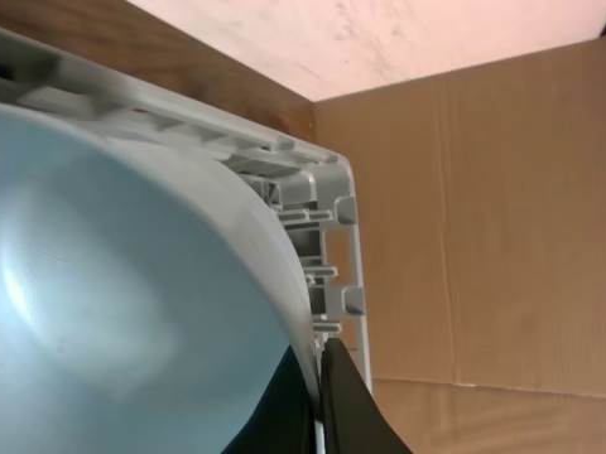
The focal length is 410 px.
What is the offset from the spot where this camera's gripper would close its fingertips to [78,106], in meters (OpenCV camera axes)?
(-0.098, -0.087, 0.083)

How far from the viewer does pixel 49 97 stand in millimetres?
165

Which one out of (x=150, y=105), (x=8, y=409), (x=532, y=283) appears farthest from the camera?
(x=532, y=283)

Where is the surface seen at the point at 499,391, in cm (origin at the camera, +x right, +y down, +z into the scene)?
(25.0, 21.0, 51.7)

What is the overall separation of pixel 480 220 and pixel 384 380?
26.2 centimetres

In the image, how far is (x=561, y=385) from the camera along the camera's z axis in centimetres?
48.5

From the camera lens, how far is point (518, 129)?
0.494 m

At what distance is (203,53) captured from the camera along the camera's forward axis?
15.19 inches

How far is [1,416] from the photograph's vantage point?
0.135m

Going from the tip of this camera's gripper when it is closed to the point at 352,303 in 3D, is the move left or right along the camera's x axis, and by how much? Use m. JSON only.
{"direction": "right", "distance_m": 0.053}

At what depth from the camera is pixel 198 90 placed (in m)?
0.376

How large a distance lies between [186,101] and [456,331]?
18.34 inches

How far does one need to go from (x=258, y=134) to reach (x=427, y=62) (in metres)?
0.313

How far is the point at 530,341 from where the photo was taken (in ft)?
1.633

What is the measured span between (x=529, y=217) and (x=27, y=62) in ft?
1.677

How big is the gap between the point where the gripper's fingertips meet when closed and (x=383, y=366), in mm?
531

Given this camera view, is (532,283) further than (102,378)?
Yes

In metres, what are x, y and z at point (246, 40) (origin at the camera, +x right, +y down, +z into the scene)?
(-0.054, -0.179, 0.392)

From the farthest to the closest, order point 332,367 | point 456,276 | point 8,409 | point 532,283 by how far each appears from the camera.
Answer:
point 456,276 → point 532,283 → point 8,409 → point 332,367

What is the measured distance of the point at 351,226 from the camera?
436mm

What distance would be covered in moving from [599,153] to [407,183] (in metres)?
0.219

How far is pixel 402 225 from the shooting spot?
0.566m

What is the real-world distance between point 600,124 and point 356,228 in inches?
11.92

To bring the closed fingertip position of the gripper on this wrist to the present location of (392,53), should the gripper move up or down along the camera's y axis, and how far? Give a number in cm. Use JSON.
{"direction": "up", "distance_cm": 23.1}

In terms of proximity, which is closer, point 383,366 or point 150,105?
point 150,105

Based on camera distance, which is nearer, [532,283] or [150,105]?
[150,105]

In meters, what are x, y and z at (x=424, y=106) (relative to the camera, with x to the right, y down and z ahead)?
(0.163, -0.161, 0.545)
